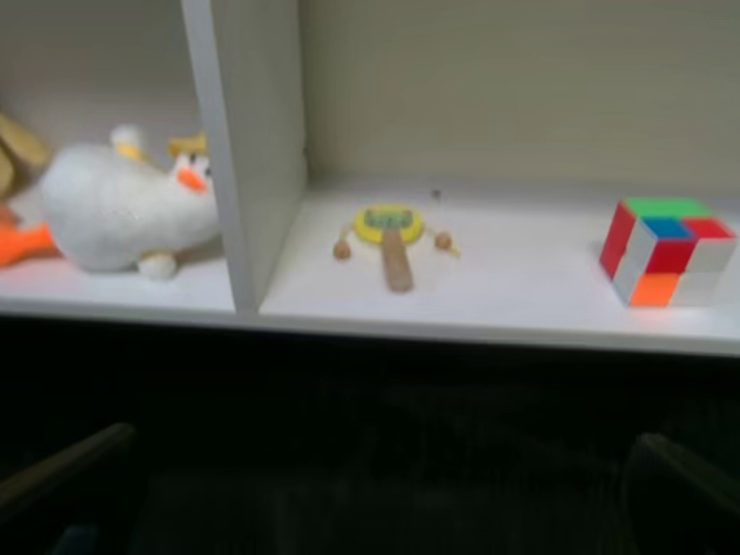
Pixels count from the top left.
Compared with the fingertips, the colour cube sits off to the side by 6.1 in to the right.
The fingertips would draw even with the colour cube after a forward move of 7.4 in.
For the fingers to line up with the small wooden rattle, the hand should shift 0.2 in to the left.
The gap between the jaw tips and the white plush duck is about 9.9 in.
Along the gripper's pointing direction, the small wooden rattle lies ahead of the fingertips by 10.6 in.
